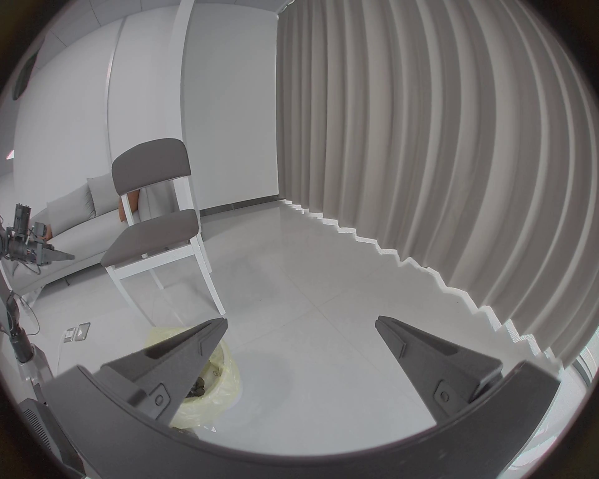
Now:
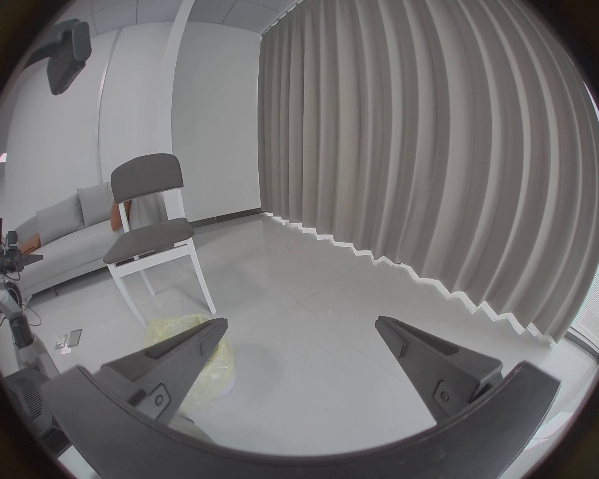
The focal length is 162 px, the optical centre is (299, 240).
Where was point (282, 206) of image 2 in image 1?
[302, 194]
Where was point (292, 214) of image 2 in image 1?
[312, 202]
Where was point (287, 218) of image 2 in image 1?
[306, 207]
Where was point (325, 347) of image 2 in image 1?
[341, 363]
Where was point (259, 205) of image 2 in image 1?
[277, 192]
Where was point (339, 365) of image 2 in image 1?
[355, 384]
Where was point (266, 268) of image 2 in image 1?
[282, 263]
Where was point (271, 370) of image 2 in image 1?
[281, 384]
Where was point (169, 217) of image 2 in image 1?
[180, 207]
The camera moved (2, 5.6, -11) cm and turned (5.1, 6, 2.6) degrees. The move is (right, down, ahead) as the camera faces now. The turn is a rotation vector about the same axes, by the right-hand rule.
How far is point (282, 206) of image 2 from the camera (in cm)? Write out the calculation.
In image 1: (302, 194)
Lens distortion: small
With the camera's turn undone = (302, 194) rotated by (-5.1, -6, -2.6) degrees = (283, 209)
Parallax in y = 209 - 206 = 3 px, too small to triangulate
Estimated depth ~ 199.4 cm
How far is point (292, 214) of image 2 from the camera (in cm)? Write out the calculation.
In image 1: (312, 202)
Lens distortion: small
With the camera's turn undone = (312, 202) rotated by (-5.1, -6, -2.6) degrees = (294, 217)
Parallax in y = 217 - 214 = 3 px, too small to triangulate
Estimated depth ~ 188.7 cm
